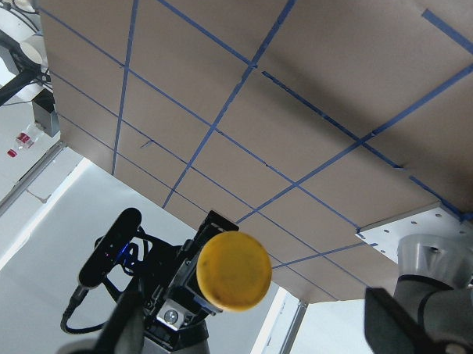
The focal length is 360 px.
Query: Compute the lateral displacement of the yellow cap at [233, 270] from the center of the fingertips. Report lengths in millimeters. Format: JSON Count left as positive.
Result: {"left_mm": 8}
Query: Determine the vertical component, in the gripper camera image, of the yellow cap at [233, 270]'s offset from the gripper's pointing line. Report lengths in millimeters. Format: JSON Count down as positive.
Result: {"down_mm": -10}
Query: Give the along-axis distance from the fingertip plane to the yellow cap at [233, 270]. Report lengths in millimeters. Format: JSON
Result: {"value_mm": 9}
